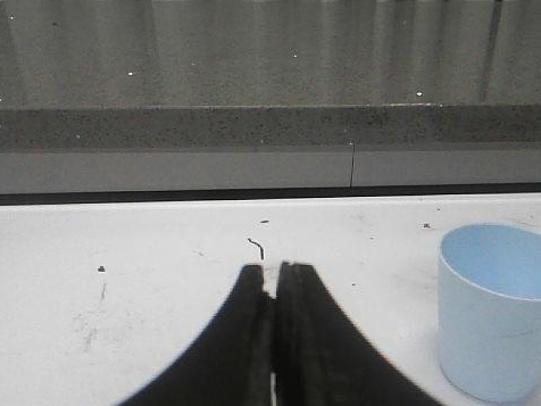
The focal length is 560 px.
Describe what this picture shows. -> A light blue cup stands at the right of a scuffed white surface, with dark gripper fingers at the bottom centre and a grey speckled area behind.
Estimate how far from the lens the cup at (507,311) is. Answer in cm. -> ~28.4 cm.
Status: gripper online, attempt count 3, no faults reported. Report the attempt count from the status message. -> 3 attempts
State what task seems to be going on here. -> The gripper may be about to pick up the cup, though it isn't holding anything yet.
How far off is the spot at pixel (177,276) from the cup at (507,311) (cm)? -> ~24.5 cm.
